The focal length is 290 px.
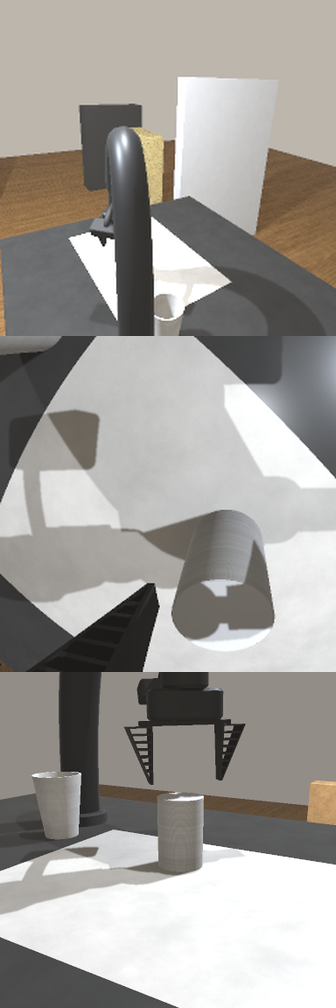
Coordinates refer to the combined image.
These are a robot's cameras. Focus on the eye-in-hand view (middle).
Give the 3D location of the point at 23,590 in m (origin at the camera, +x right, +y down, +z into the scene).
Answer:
(-0.175, 0.100, 0.305)

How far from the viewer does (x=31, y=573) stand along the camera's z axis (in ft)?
0.949

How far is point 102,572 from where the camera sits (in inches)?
10.32

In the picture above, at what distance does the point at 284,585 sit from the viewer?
0.226m

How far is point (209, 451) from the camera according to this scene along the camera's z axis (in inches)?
7.78

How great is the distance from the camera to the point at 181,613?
0.481 feet

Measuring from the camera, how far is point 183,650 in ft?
0.930

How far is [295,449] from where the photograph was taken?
18.3 cm

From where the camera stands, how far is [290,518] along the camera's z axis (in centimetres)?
20.2

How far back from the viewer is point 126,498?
227mm

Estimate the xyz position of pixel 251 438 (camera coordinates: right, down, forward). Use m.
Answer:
(0.057, -0.045, 0.187)

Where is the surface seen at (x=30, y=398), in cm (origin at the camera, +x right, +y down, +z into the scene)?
(-12.1, -8.3, 21.6)
